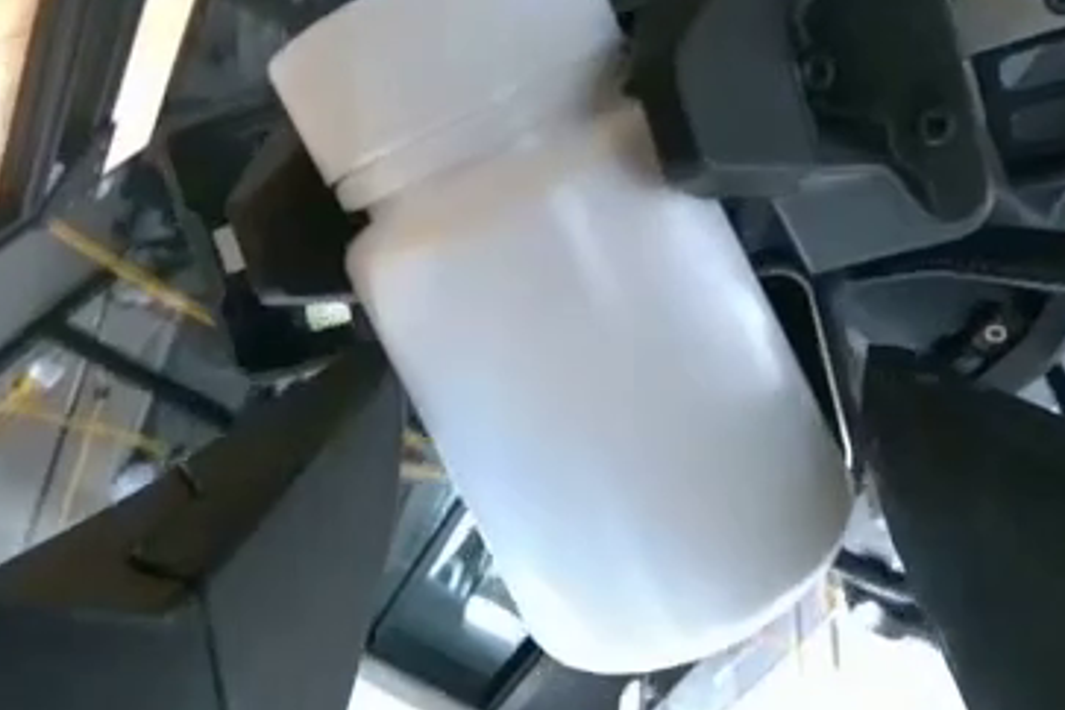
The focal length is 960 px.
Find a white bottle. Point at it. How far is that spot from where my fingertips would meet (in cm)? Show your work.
Where the fingertips would meet: pixel (650, 381), depth ≈ 10.9 cm
White bottle: pixel (588, 350), depth ≈ 9.1 cm
Forward = object depth - fingertip depth = 9.1 - 10.9 = -1.8 cm
Right of the fingertips ≈ -0.8 cm
Down from the fingertips ≈ -0.6 cm
Distance = sqrt(forward^2 + right^2 + down^2) = sqrt((-1.8)^2 + (-0.8)^2 + (-0.6)^2) = 2.1 cm
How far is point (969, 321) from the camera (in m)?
0.23
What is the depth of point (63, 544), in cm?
6.3
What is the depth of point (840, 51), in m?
0.14
